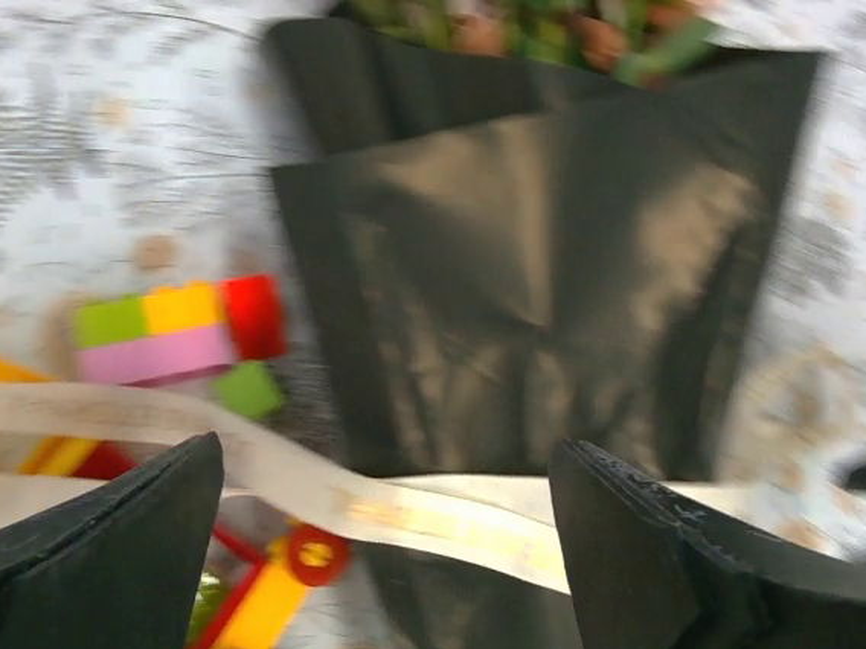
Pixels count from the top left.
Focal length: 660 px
- How far ahead along the tool axis is the cream ribbon at pixel (473, 518) from the TCP in inches?
= 1.6
- What direction, left or right, puts the gripper in line with the cream ribbon at pixel (473, 518)?
= right
